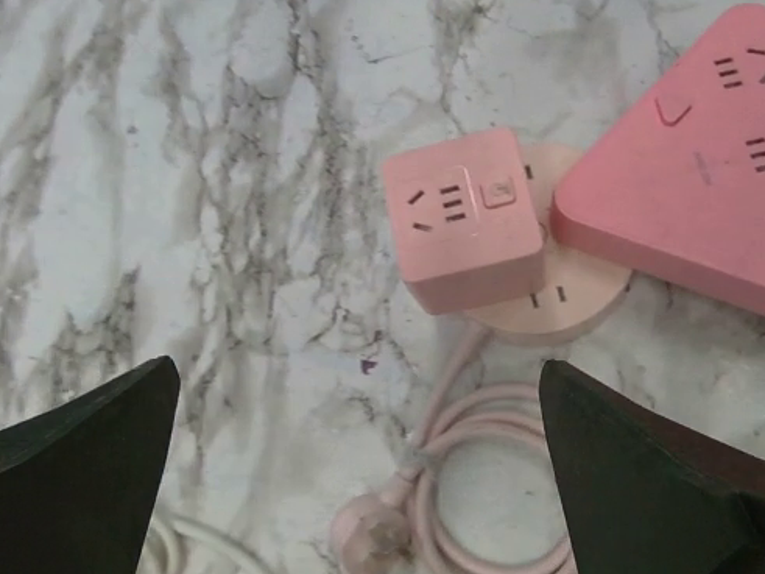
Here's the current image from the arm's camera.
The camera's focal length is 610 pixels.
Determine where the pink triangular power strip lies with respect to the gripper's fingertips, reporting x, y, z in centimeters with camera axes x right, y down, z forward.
14.7, -6.4, 10.7
